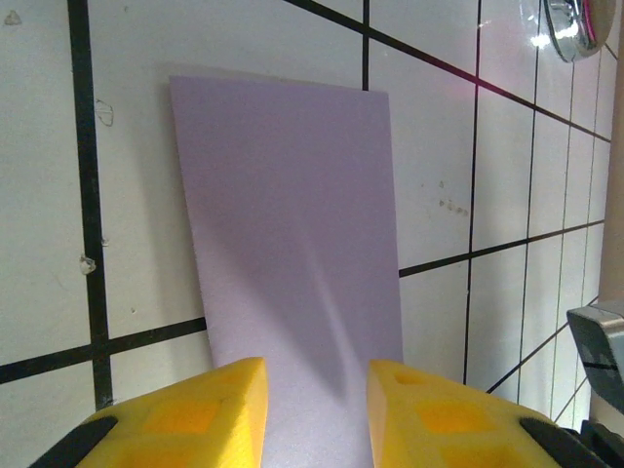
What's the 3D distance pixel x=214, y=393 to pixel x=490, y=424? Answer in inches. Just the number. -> 1.9
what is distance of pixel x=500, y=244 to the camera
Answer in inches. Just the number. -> 10.3
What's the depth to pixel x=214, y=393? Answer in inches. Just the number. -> 2.9
